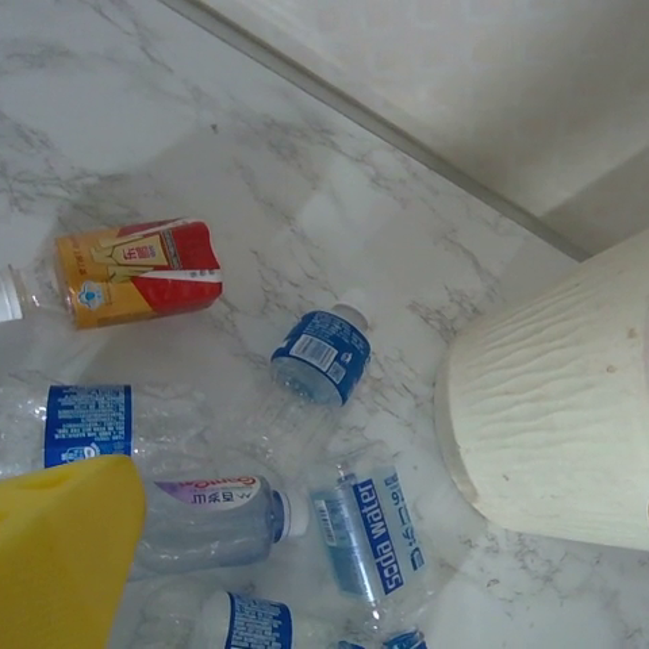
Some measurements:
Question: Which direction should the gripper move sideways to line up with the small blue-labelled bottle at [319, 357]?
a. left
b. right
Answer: a. left

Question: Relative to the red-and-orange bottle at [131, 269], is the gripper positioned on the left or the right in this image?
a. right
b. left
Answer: a. right

